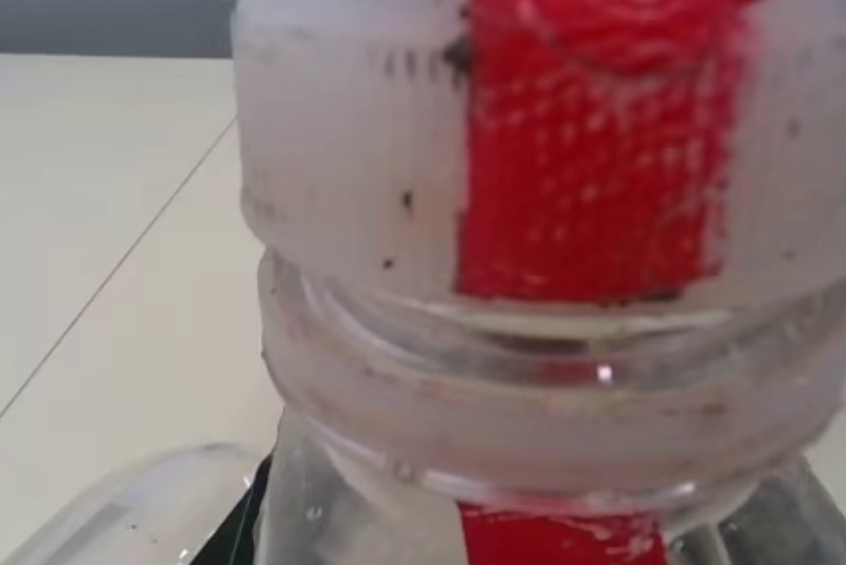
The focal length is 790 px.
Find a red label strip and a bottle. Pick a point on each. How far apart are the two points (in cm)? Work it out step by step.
Red label strip: at (609, 50), depth: about 6.1 cm
Bottle: at (573, 192), depth: about 6.9 cm
Offset across the image: about 1.0 cm
Depth offset = 6.9 - 6.1 = 0.8 cm
Distance = sqrt(offset across the image^2 + depth offset^2) = sqrt(1.0^2 + 0.8^2) = 1.3 cm
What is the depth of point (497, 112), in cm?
6.6
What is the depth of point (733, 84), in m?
0.063
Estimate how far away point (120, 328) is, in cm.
33.4
